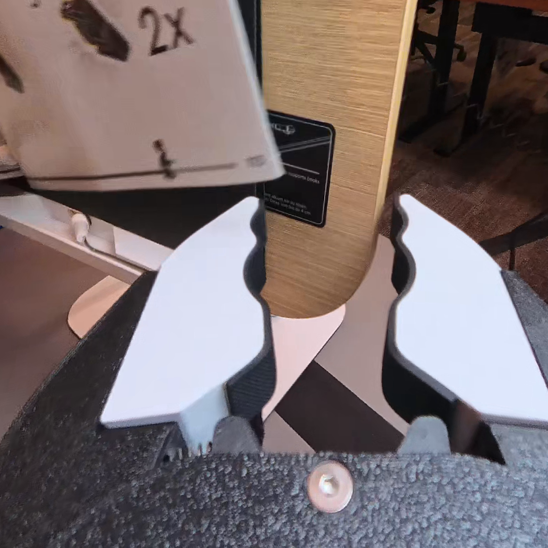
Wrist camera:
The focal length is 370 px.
From where this photo was taken, how far away is the spot at pixel (299,286)?
a. 0.090 m
b. 0.541 m
c. 0.164 m
d. 0.298 m
-> c.
Of the two, the spot at pixel (454,184) and the spot at pixel (342,262), which one is farther back?
a. the spot at pixel (454,184)
b. the spot at pixel (342,262)
-> a.
Compare the depth of the spot at pixel (514,113) and the spot at pixel (268,431); which is closer to the camera?
a. the spot at pixel (514,113)
b. the spot at pixel (268,431)
-> b.
distance camera the spot at pixel (369,220)
a. 0.405 m
b. 0.230 m
c. 0.130 m
-> c.
Tell me the distance from the camera to the spot at pixel (485,313).
a. 0.051 m
b. 0.114 m
c. 0.076 m
-> c.
Straight-line distance, the spot at pixel (268,431) to the spot at pixel (454,184)?
a. 1.456 m
b. 5.084 m
c. 2.720 m
d. 9.503 m
-> a.
how far apart the spot at pixel (485,313) and the spot at pixel (342,262)
a. 0.113 m
b. 0.073 m
c. 0.173 m
-> b.
